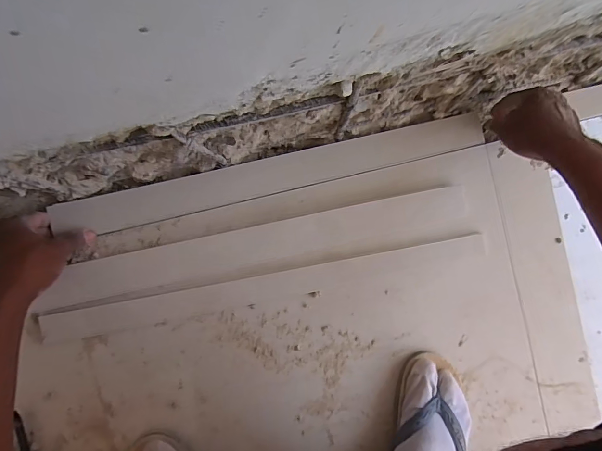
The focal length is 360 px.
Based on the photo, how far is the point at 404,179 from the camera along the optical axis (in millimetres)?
507

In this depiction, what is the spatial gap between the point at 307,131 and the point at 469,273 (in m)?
0.308

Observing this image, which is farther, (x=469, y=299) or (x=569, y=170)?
(x=469, y=299)

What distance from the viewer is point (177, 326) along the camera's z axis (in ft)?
1.597

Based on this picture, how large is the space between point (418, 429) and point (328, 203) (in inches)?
12.61

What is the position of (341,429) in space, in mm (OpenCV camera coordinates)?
(58, 288, 513)

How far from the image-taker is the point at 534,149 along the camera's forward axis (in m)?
0.418

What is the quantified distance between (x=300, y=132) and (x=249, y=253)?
0.176 meters

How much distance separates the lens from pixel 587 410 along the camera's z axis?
536 millimetres

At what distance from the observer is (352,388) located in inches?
20.21

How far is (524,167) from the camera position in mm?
534

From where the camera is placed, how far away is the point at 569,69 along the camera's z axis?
1.660 ft

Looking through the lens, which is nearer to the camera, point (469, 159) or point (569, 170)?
point (569, 170)

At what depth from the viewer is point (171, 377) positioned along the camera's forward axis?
487 millimetres

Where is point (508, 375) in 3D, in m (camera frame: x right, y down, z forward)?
(0.311, 0.224, 0.539)

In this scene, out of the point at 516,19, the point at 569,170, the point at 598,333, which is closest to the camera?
the point at 516,19

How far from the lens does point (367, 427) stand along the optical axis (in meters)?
0.518

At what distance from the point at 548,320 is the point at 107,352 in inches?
24.86

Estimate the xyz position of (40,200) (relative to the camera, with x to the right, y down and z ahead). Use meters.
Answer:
(-0.338, -0.032, 0.473)

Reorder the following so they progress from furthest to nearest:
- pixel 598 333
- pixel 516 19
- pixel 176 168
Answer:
pixel 598 333, pixel 176 168, pixel 516 19

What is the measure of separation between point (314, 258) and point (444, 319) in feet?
0.689

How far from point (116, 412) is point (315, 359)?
0.273 meters

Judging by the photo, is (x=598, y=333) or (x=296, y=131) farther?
(x=598, y=333)
